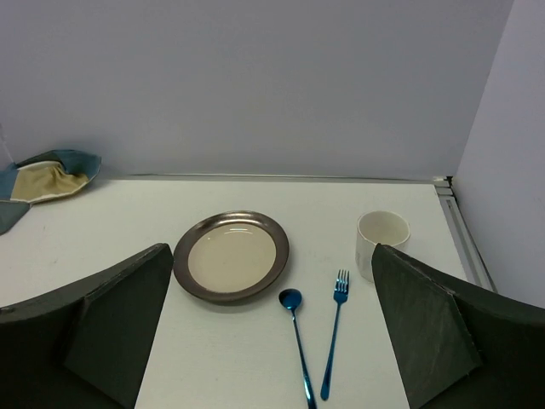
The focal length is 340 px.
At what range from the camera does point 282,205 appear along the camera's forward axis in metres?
0.765

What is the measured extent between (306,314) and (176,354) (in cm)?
21.6

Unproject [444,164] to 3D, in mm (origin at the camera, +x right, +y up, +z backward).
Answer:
(413, 91, -788)

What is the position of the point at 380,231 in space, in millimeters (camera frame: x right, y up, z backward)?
(192, -49, -580)

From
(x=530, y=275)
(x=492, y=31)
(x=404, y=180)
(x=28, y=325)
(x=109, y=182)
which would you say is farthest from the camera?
(x=109, y=182)

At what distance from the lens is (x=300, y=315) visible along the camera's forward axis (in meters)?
0.554

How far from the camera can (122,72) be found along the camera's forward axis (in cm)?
73.4

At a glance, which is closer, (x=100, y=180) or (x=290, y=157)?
(x=290, y=157)

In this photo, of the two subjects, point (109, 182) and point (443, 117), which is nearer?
point (443, 117)

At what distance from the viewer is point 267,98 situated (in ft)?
2.407

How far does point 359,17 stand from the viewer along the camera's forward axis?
598 millimetres

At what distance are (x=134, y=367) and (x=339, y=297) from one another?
0.497 meters

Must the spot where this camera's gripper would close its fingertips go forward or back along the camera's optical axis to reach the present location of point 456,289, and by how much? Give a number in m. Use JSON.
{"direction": "back", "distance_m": 0.061}

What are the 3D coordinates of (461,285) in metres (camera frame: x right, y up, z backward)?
(0.053, -0.023, -0.092)

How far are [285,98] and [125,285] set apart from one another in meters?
0.678

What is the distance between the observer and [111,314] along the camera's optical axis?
96mm

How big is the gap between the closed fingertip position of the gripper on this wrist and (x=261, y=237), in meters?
0.547

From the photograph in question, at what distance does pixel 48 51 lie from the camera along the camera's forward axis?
722mm

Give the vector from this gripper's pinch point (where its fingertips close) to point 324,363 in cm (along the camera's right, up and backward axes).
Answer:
(8.2, -21.6, -34.4)

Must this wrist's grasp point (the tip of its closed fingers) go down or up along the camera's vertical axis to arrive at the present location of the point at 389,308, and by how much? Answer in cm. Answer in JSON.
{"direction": "down", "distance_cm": 1.9}

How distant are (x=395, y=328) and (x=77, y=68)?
0.857m

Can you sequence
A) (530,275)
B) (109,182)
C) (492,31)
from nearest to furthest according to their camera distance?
1. (530,275)
2. (492,31)
3. (109,182)

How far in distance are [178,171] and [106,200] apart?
195 mm

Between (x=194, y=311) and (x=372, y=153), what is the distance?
530 millimetres

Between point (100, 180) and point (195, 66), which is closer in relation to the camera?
point (195, 66)

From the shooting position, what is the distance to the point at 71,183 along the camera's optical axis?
0.878 metres

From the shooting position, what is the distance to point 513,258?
54.6 centimetres
